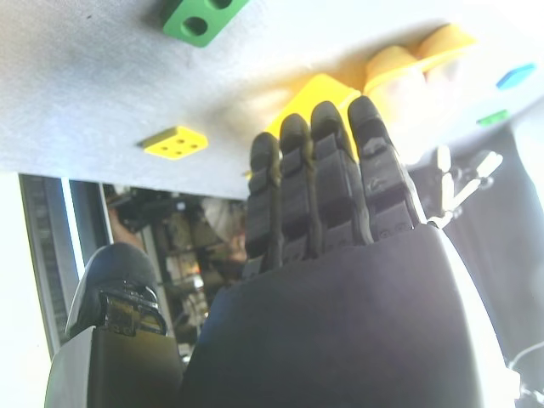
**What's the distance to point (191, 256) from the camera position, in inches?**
Close to 58 inches.

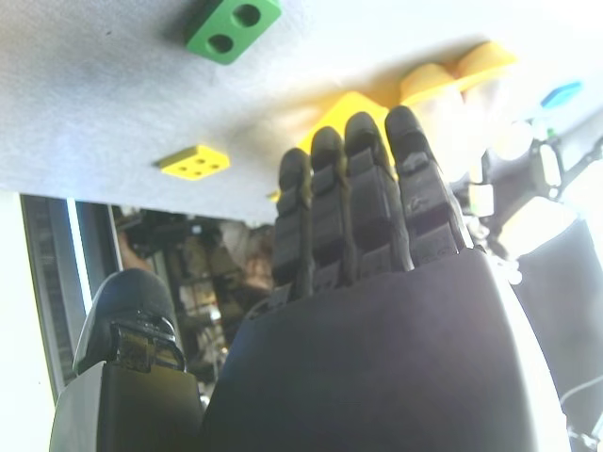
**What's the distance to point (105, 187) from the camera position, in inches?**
Close to 11 inches.

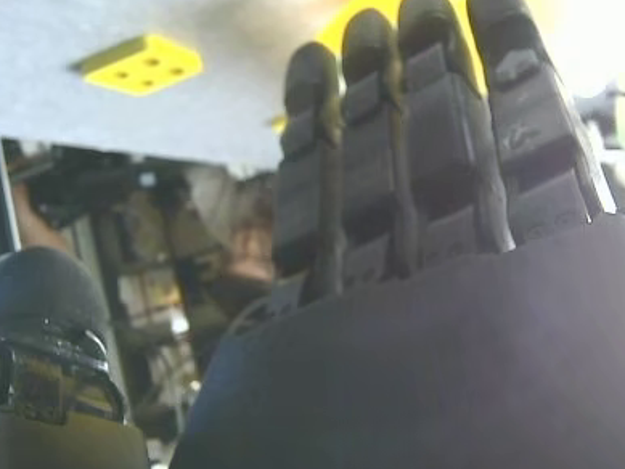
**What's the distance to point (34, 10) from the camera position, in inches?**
Close to 8 inches.

